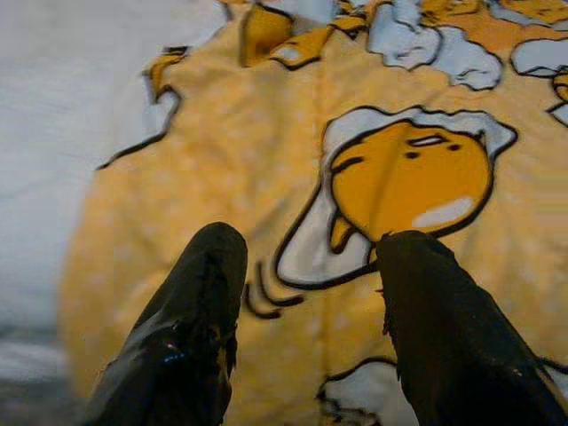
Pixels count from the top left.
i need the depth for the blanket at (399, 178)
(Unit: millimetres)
270 mm
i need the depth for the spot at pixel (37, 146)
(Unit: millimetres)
318 mm
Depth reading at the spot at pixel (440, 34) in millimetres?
433 mm
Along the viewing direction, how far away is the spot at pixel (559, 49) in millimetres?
418 mm
